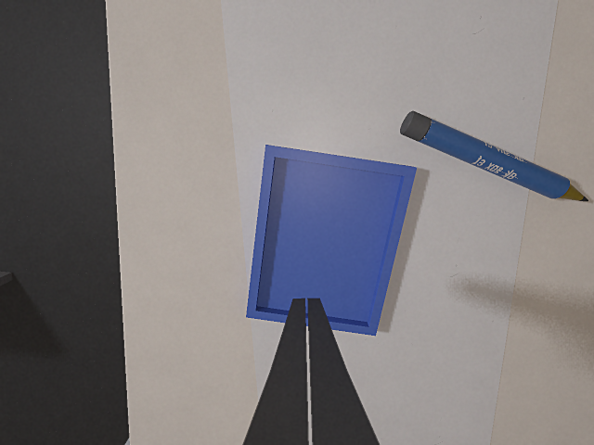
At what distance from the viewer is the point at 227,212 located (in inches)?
9.17

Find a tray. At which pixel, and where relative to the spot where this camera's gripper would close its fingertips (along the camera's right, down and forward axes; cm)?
(327, 235), offset (1.8, -3.1, 8.5)

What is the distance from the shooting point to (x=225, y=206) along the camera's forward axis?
232 millimetres

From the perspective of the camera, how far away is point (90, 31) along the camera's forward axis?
1.028 metres

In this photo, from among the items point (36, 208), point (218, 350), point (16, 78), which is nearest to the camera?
point (218, 350)

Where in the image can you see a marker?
(488, 158)

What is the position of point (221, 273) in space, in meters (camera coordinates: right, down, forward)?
(-0.061, 0.041, 0.246)

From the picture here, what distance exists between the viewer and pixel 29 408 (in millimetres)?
1454

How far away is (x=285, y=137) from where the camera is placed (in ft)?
0.712

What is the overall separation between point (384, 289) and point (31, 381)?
74.22 inches

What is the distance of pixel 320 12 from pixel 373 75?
0.171 feet

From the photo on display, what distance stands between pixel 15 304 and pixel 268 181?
5.453 feet

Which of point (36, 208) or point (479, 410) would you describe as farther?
point (36, 208)

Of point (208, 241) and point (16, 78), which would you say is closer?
point (208, 241)

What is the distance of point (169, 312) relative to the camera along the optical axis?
10.12 inches

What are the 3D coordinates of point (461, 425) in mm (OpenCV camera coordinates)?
(150, 185, 278)

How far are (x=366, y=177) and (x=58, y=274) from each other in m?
1.500

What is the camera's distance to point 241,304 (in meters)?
0.253

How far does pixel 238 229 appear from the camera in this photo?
0.236 meters
